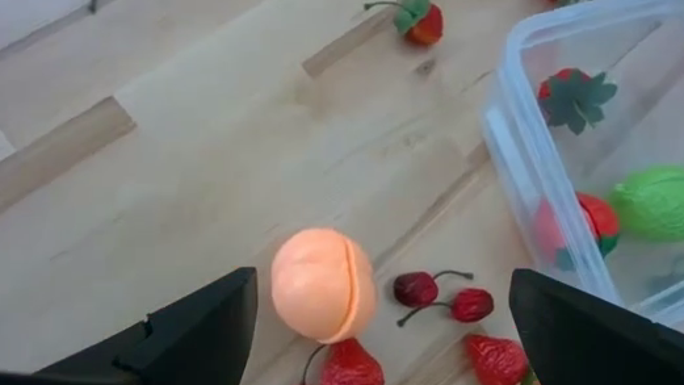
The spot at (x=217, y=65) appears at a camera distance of 25 cm.
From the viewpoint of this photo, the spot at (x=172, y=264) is 22 cm away.
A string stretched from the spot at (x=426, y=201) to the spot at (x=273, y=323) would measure 11 cm.
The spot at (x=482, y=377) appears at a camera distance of 23 cm.
